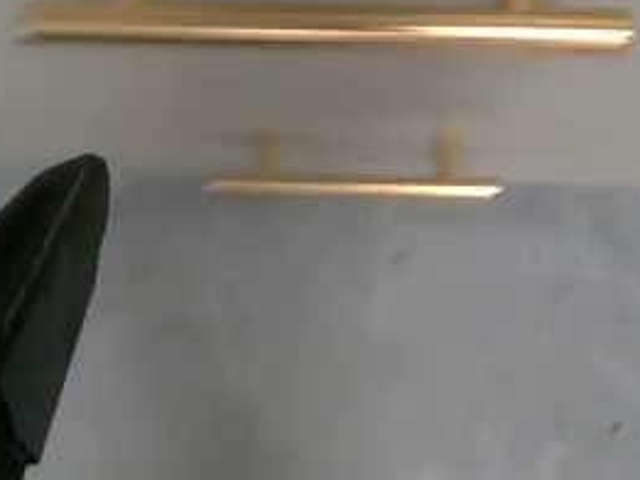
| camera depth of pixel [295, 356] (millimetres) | 619 |
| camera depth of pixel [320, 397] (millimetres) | 617 |
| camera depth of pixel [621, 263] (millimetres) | 610 |
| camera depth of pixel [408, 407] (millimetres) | 614 |
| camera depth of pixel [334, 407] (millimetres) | 616 |
